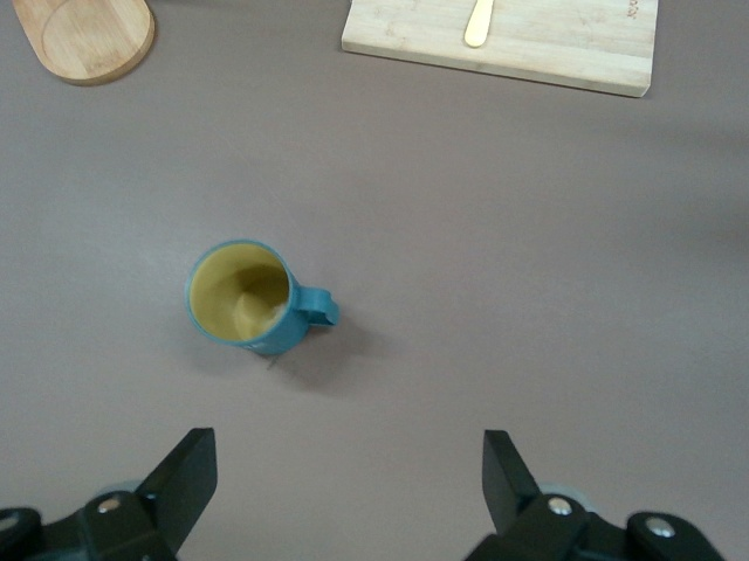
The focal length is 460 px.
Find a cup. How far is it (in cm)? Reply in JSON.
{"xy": [246, 300], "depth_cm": 43.3}
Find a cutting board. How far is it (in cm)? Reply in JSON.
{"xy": [578, 43], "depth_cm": 47.8}
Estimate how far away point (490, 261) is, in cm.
43.9
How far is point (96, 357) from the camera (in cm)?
43.4
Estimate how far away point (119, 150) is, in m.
0.491
